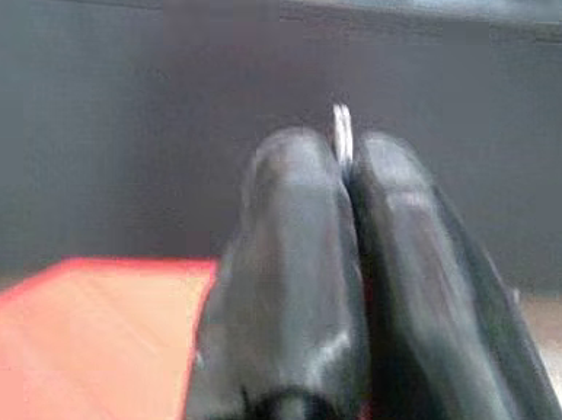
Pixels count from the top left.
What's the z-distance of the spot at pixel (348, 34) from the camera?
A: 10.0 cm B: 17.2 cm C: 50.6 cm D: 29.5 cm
C: 50.6 cm
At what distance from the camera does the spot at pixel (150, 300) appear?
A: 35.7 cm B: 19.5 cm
A: 35.7 cm
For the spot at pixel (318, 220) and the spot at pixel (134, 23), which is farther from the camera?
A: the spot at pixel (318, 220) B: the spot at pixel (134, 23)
B: the spot at pixel (134, 23)
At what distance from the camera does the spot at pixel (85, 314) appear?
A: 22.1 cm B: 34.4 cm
B: 34.4 cm
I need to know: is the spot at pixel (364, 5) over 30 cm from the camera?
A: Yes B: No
A: Yes
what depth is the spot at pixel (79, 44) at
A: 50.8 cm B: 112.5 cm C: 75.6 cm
A: 50.8 cm
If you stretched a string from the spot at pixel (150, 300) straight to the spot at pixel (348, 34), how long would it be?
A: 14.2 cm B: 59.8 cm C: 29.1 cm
C: 29.1 cm
